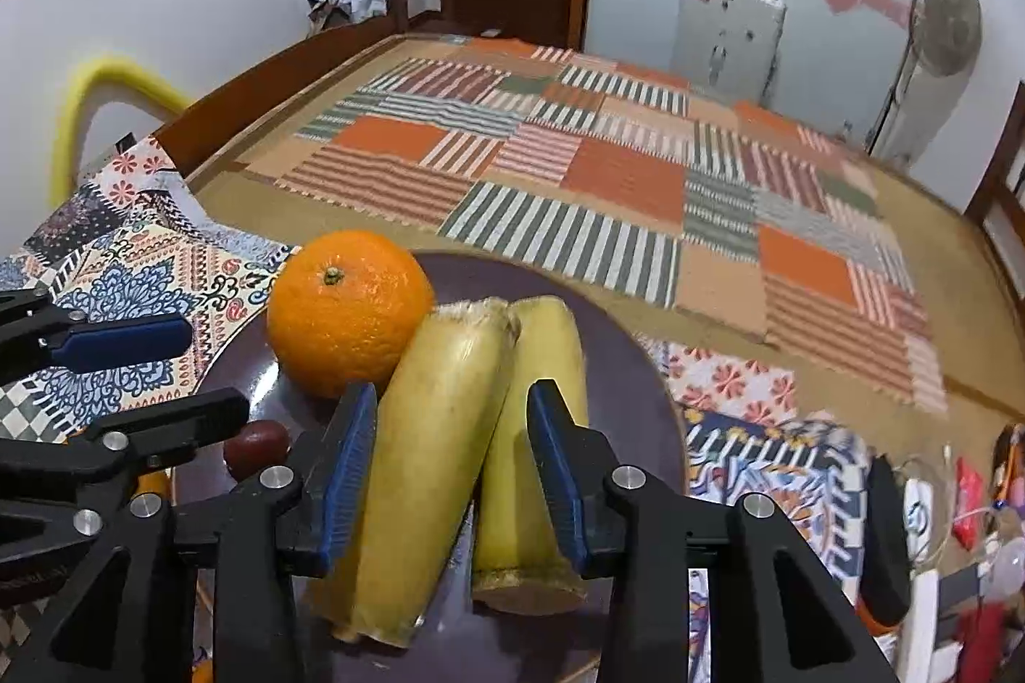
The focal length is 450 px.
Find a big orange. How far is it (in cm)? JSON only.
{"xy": [350, 299], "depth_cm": 14.9}
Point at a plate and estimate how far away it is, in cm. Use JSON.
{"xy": [475, 659], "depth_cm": 10.2}
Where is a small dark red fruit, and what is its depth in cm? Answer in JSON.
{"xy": [262, 443], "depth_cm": 14.9}
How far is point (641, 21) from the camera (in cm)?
149.3
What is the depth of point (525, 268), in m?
0.21
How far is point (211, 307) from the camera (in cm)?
23.1
